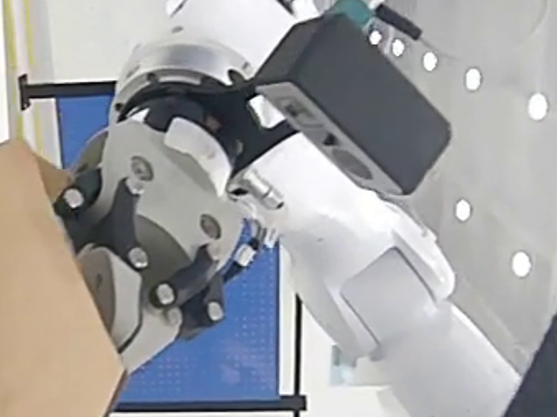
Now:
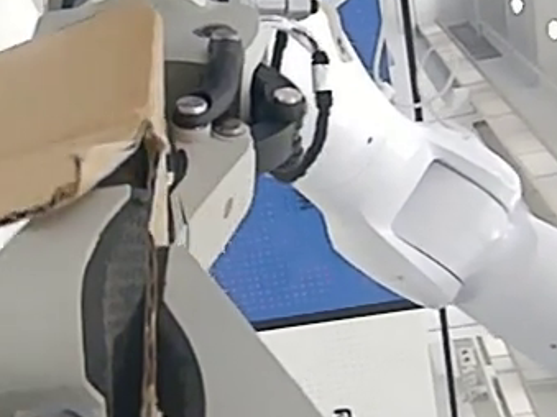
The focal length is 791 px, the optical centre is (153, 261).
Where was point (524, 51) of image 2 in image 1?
hidden
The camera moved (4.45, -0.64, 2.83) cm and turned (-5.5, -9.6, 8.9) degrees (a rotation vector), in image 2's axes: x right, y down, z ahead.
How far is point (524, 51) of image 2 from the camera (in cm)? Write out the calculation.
Same point in image 1: hidden, so can't triangulate
Depth by eye ≈ 664.2 cm
